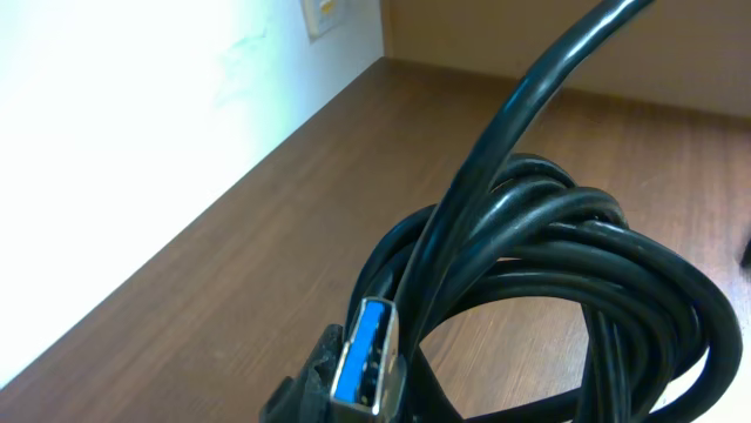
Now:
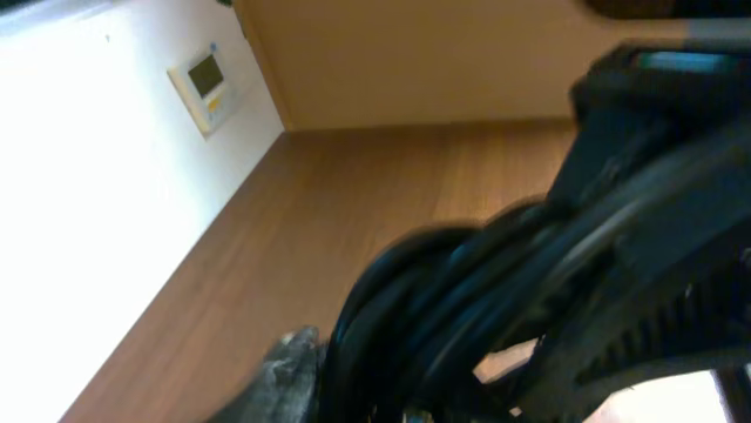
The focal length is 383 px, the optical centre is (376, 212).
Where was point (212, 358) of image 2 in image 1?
[279, 257]
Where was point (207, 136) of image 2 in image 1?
[312, 40]
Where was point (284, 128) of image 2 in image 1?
[384, 53]
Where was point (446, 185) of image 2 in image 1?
[549, 150]
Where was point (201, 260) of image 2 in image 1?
[281, 163]
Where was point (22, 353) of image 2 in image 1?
[119, 202]
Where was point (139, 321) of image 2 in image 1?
[215, 204]
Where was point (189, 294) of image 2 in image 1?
[265, 192]
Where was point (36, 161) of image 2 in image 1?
[160, 21]
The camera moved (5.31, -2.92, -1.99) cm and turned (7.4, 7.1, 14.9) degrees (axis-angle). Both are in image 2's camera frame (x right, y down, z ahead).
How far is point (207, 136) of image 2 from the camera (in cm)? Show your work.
Match in image 1: (312, 40)
Lens distortion: small
Corrected for the turn = (312, 40) rotated by (-7.4, -7.1, -14.9) degrees = (231, 119)
Shift in x = 231 − 207 = 24 px
Pixels from centre = 231 − 376 = -145 px
Depth = (focal length × move right − pixels from centre × move ahead) ÷ shift = (383 × 5.31 − (-145) × (-1.99)) ÷ 24 = (2033.73 − 288.55) ÷ 24 = 1745.18 ÷ 24 = 72.7 cm
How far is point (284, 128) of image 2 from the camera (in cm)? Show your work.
Match in image 1: (384, 53)
Lens distortion: small
Corrected for the turn = (384, 53) rotated by (-7.4, -7.1, -14.9) degrees = (304, 116)
Shift in x = 304 − 284 = 20 px
Pixels from centre = 304 − 376 = -72 px
Depth = (focal length × move right − pixels from centre × move ahead) ÷ shift = (383 × 5.31 − (-72) × (-1.99)) ÷ 20 = (2033.73 − 143.28) ÷ 20 = 1890.45 ÷ 20 = 94.5 cm
